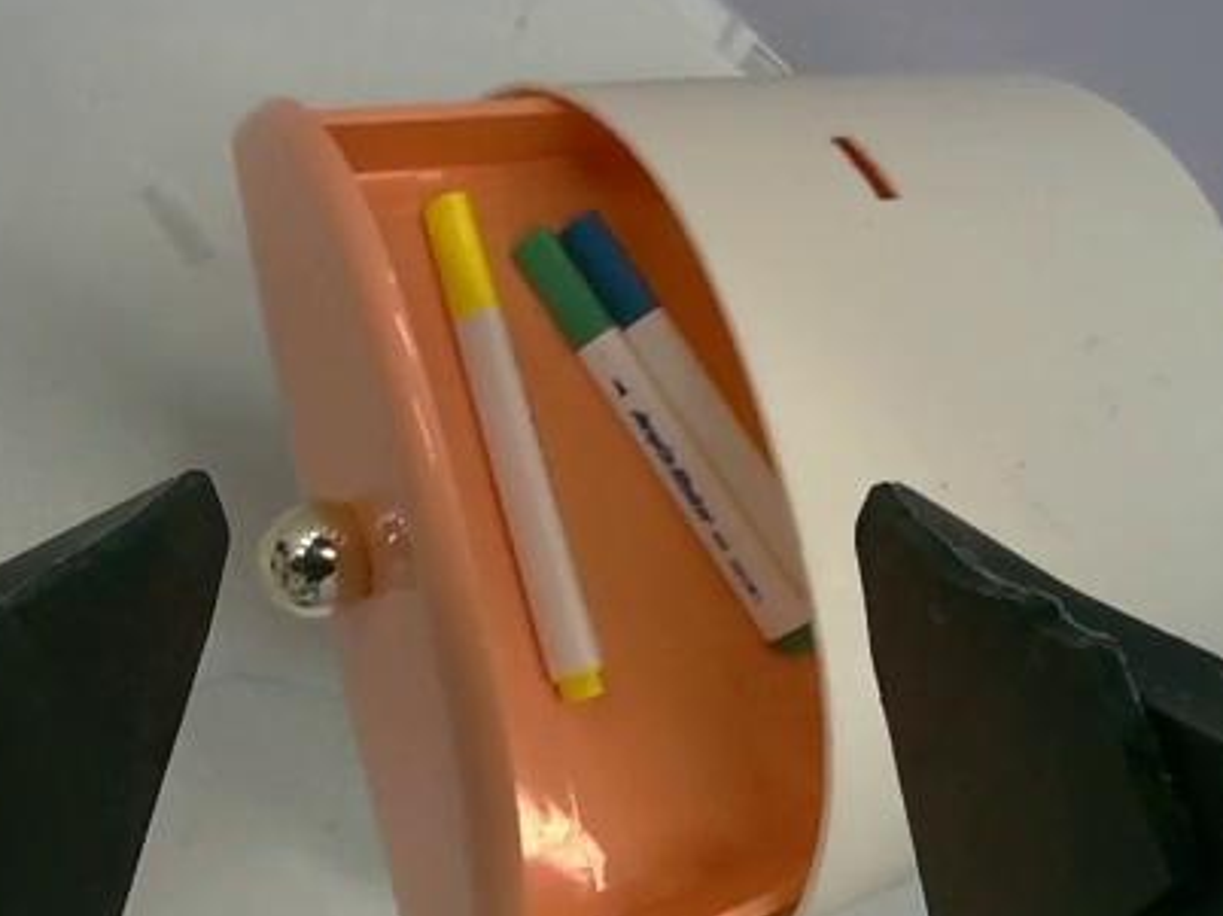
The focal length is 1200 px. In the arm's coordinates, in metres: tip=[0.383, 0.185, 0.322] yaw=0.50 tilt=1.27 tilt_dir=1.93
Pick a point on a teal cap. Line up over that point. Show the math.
Teal cap: at (543, 263)
Spot straight below the gripper: (358, 613)
Offset right in the image ≈ 0.045 m
Offset up in the image ≈ 0.092 m
Image right, in the arm's axes = (cos(yaw), sin(yaw)) = (cos(0.50), sin(0.50)) = (0.878, 0.479)
Image up, in the arm's axes = (-sin(yaw), cos(yaw)) = (-0.479, 0.878)
Move = offset right * image right + offset up * image up = 0.045 * (0.878, 0.479) + 0.092 * (-0.479, 0.878) = (-0.005, 0.102) m
Goal = tip + move = (0.383, 0.185) + (-0.005, 0.102) = (0.378, 0.287) m
Distance to move = sqrt((-0.005)^2 + 0.102^2) = 0.102 m
Lined up to begin with (within 0.02 m)? 0.102 >= 0.02, so no
